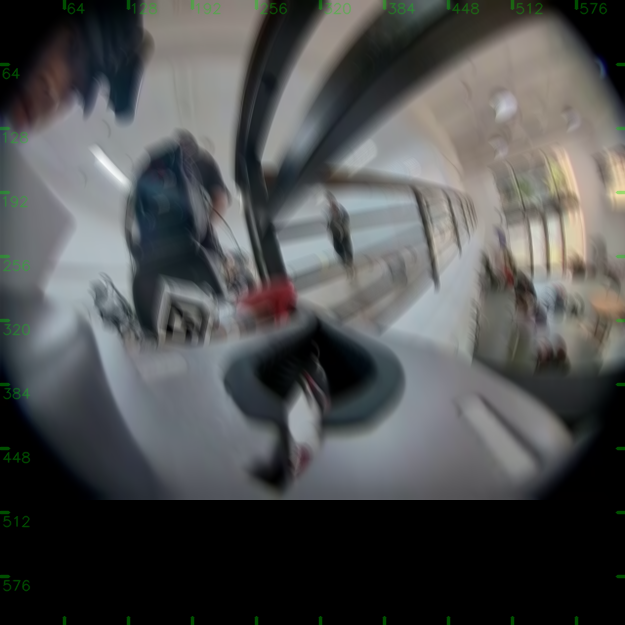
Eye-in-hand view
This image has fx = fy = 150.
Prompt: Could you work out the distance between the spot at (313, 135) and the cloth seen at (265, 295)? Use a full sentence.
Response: The estimated distance from the cloth seen at (265, 295) to the spot at (313, 135) is 0.254 metres.

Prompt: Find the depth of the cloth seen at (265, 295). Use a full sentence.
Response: In camera coordinates, the cloth seen at (265, 295) has a depth of 0.254 metres.

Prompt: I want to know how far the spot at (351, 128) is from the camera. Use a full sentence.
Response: From where the picture was taken, the spot at (351, 128) is about 0.075 metres away.

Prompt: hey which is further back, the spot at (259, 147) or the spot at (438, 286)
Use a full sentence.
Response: Checking the spot at (259, 147) against the spot at (438, 286), the farther from the camera turns out to be the spot at (438, 286).

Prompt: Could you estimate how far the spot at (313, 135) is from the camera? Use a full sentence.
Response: Judging by eye, the spot at (313, 135) is 0.082 metres from the camera.

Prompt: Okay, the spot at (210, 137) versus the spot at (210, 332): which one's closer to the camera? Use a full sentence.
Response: In the depth comparison of the spot at (210, 137) and the spot at (210, 332), the closer one is the spot at (210, 332).

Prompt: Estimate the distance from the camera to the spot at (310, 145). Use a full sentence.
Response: Seen from the camera, the spot at (310, 145) lies at a depth of 0.088 metres.

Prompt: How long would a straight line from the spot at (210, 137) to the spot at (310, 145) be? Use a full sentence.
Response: Measured point to point, the spot at (210, 137) and the spot at (310, 145) are 3.031 metres apart.

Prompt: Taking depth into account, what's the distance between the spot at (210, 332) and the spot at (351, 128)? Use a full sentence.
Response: The real-world distance between the spot at (210, 332) and the spot at (351, 128) is approximately 0.264 metres.

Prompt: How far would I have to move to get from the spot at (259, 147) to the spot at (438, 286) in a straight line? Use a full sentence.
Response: The distance of the spot at (259, 147) from the spot at (438, 286) is about 1.469 metres.

